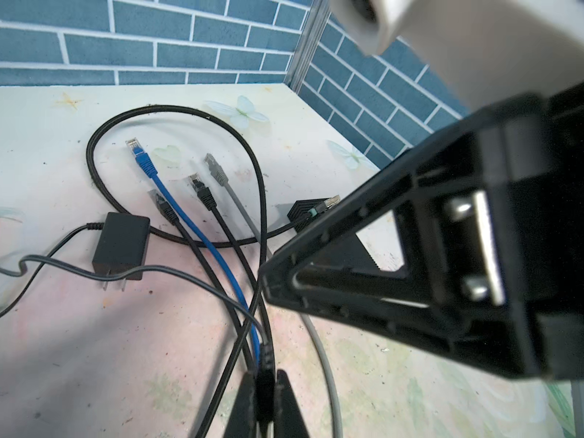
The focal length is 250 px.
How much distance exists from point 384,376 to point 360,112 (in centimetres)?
53.0

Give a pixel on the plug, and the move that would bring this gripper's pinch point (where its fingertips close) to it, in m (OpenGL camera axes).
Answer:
(265,364), offset (0.002, 0.005, -0.003)

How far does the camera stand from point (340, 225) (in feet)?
0.29

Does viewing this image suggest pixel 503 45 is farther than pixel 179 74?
No

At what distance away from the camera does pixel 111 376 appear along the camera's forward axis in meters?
0.15

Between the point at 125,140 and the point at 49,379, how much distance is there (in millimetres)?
252

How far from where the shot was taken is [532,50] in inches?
3.19

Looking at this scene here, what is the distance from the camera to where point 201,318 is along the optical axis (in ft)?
0.67

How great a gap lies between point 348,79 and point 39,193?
61.0cm

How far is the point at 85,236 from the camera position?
20.1 cm

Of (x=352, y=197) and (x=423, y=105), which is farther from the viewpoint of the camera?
(x=423, y=105)

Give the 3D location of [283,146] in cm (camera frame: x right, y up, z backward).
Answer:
(-1.9, 11.6, -44.4)

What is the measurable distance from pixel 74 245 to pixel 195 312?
0.12 metres

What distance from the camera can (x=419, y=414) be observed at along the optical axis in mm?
243

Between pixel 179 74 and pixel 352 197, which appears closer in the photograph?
pixel 352 197

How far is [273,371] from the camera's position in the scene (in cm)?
9.0

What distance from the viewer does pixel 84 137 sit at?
0.27m

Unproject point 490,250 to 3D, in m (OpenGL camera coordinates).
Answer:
(0.051, -0.008, -0.070)

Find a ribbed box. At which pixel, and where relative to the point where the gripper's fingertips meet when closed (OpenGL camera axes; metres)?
(302,209), offset (0.023, 0.068, -0.227)
